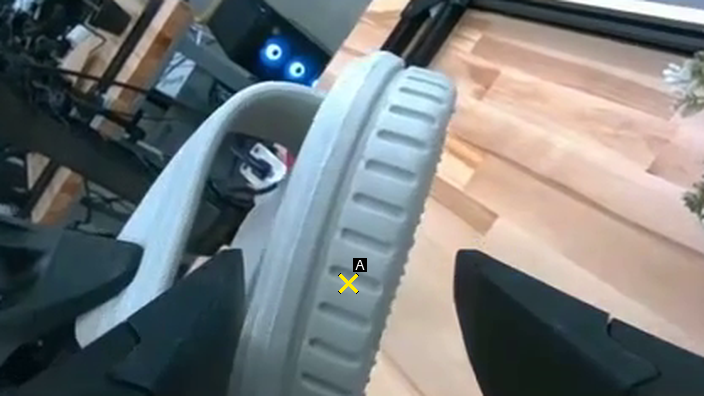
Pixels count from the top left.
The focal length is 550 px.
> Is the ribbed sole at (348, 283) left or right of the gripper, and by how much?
4 mm left
